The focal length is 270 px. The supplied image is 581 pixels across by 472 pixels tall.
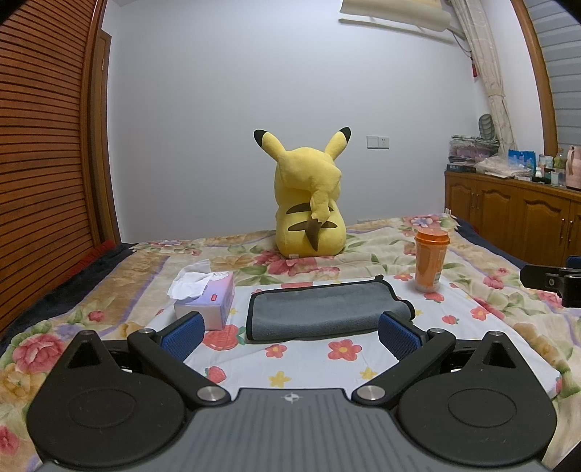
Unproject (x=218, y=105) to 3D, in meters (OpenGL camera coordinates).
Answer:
(-0.523, 1.011, -1.614)

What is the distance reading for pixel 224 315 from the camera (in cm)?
48.8

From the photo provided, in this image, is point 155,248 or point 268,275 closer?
point 268,275

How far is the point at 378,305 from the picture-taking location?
0.508 m

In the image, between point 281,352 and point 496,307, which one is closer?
point 281,352

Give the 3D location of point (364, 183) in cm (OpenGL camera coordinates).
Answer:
(50.7, 49.6, -188.0)

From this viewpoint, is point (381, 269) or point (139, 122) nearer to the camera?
point (381, 269)

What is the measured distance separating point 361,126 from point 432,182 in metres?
0.726

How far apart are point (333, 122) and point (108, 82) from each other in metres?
1.810

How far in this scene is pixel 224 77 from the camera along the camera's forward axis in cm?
155.2

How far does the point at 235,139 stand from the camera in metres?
1.707

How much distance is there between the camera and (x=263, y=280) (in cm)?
74.7

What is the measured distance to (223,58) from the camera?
150.2cm

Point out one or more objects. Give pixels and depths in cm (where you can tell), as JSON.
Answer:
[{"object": "wooden cabinet", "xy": [516, 222], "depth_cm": 117.6}, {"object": "white flowered cloth", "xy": [345, 363], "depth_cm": 37.8}, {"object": "orange lidded cup", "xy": [430, 260], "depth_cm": 54.3}, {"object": "tissue box", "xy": [207, 301], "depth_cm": 46.7}, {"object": "yellow plush toy", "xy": [309, 207], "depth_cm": 85.0}, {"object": "slatted wardrobe", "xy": [44, 163]}]

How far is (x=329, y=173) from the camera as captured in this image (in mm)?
806

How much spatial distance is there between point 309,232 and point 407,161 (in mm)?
1449

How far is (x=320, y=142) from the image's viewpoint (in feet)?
5.799

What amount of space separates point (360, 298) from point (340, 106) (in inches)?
63.36
